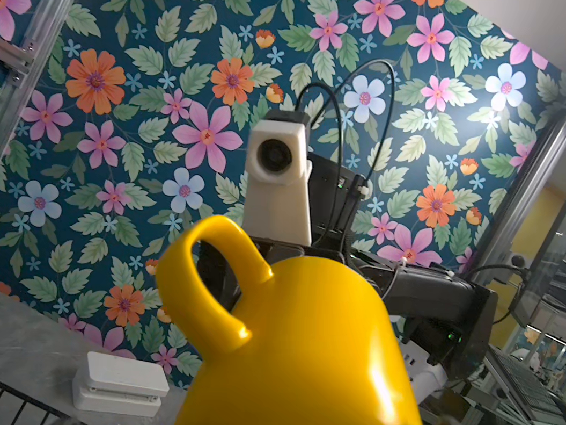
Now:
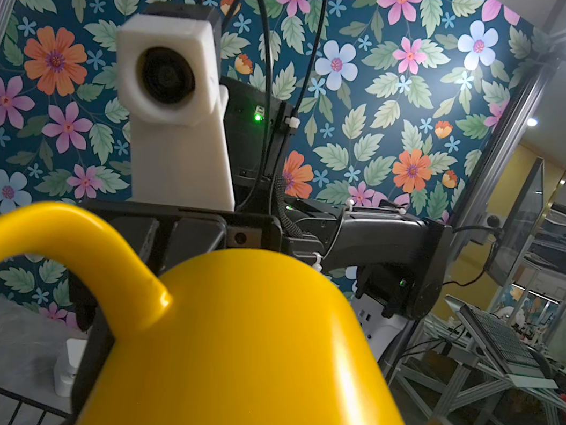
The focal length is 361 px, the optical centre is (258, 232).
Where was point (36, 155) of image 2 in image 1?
[69, 169]
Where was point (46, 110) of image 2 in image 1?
[83, 127]
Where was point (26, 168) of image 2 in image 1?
[59, 181]
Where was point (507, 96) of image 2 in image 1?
[533, 138]
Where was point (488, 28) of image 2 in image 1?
[516, 70]
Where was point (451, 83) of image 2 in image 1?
[478, 122]
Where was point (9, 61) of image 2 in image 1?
[52, 79]
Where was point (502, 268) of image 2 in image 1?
[526, 311]
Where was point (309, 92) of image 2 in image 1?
[337, 123]
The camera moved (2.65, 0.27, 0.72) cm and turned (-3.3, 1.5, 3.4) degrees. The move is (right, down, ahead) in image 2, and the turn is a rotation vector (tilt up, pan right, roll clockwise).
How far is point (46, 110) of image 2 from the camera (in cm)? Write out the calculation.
In image 1: (83, 127)
Lens distortion: small, but non-square pixels can throw off triangulation
Depth by eye ~ 71.0 cm
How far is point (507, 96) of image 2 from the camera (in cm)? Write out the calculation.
In image 1: (533, 138)
Lens distortion: small, but non-square pixels can throw off triangulation
Depth by eye ~ 77.0 cm
